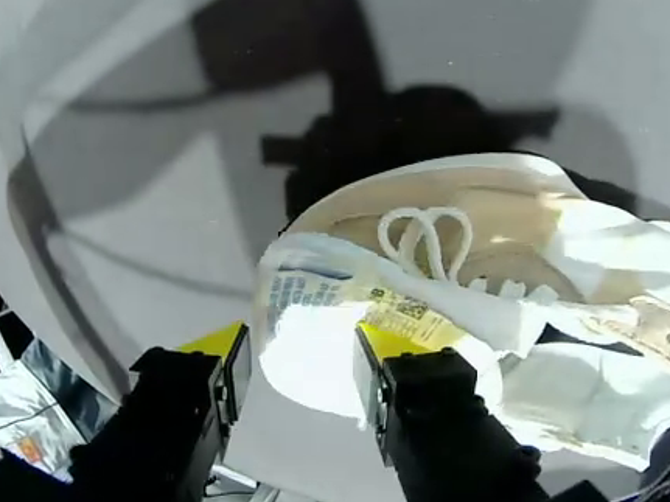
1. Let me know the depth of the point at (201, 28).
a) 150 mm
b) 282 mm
a
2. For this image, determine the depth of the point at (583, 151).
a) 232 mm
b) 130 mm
b
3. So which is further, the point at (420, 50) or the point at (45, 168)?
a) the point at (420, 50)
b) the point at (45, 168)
b
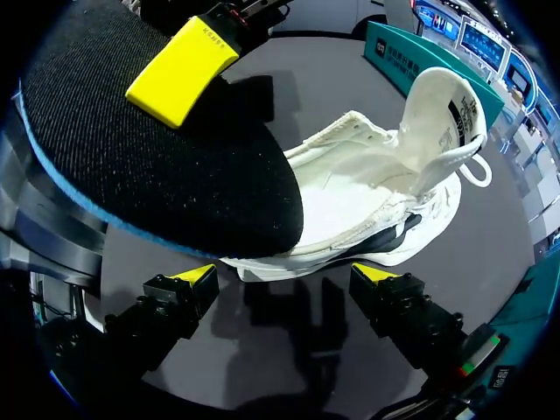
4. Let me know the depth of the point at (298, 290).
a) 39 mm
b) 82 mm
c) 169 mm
c
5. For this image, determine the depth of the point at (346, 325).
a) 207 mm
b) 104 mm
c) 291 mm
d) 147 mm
d
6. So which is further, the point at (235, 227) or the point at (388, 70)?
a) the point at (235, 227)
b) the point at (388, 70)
b
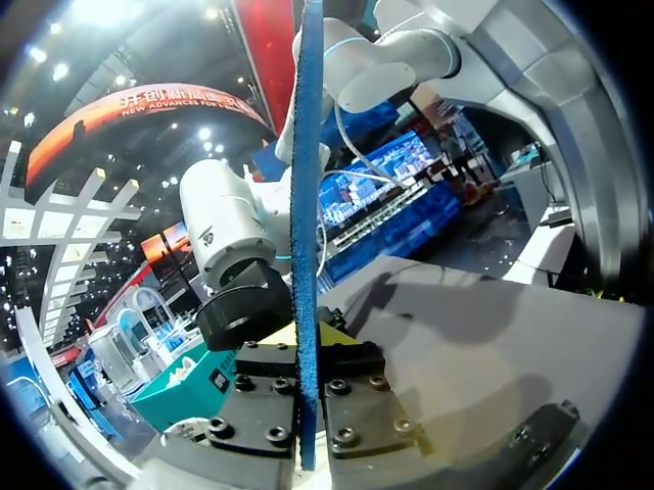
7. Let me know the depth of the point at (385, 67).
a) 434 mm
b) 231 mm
b
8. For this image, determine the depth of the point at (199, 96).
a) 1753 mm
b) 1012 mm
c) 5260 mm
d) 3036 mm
d
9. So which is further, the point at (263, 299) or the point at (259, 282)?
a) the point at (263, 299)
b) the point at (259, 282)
b
